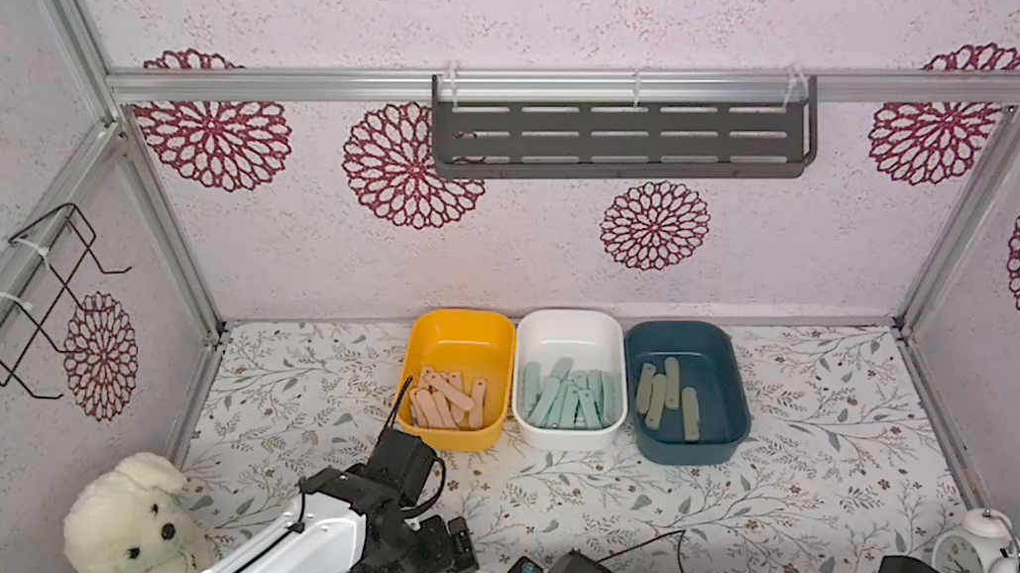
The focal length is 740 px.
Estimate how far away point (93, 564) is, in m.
0.763
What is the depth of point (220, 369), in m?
1.187
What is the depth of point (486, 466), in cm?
106.4
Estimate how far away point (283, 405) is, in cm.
113.1
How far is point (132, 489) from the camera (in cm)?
79.6
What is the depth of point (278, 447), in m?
1.081
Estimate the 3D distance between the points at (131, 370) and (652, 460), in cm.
75.3
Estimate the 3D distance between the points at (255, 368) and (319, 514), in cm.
65.5
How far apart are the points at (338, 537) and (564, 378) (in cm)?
61.7
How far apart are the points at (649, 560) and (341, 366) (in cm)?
57.0
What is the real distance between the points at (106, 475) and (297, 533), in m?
0.365
